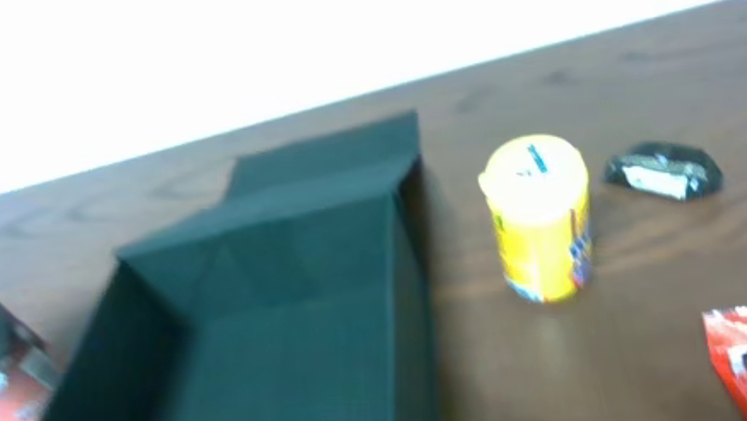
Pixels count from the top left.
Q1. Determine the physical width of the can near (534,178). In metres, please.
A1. Approximately 0.054 m.

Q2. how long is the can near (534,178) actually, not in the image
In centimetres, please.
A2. Roughly 10.0 cm.

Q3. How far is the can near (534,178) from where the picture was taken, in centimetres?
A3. I'd estimate 29.8 cm.

